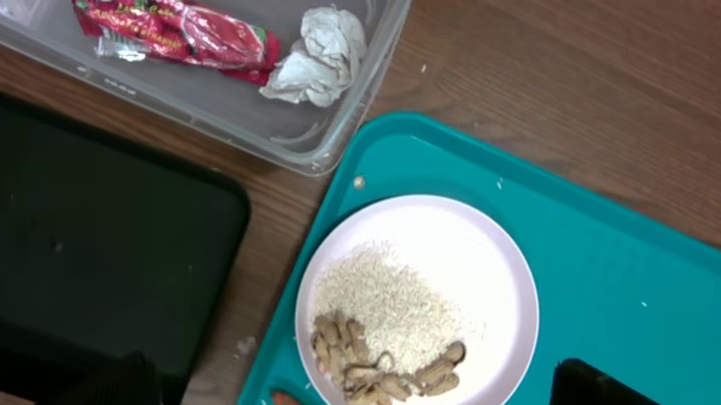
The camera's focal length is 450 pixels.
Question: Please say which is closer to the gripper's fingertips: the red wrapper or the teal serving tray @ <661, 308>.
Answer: The red wrapper.

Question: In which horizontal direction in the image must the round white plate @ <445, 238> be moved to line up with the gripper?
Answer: Left.

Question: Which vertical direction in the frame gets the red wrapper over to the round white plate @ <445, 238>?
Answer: Down.

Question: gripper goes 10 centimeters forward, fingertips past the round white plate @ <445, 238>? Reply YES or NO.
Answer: NO.

